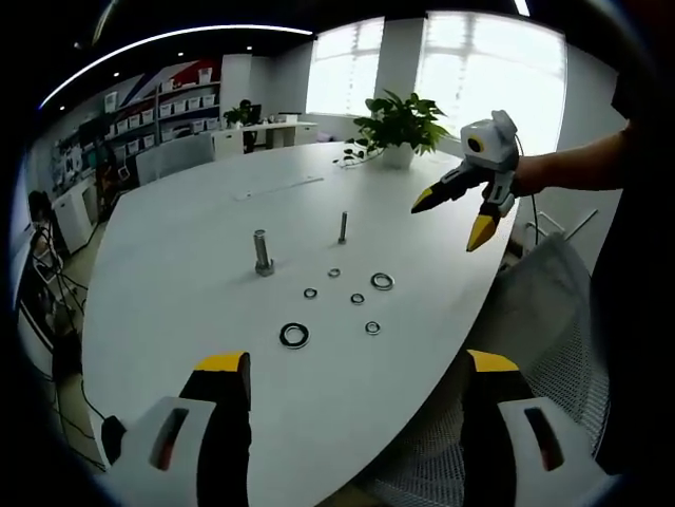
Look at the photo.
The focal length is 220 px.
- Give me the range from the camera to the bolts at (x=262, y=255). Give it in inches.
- 11.8 inches
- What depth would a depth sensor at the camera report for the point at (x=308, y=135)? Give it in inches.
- 111.8 inches
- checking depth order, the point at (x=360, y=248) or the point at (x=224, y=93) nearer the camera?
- the point at (x=360, y=248)
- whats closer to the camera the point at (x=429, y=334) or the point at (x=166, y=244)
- the point at (x=429, y=334)
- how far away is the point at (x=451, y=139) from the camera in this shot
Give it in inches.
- 79.1 inches
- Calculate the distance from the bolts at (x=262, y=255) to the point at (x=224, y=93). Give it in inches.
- 185.2 inches
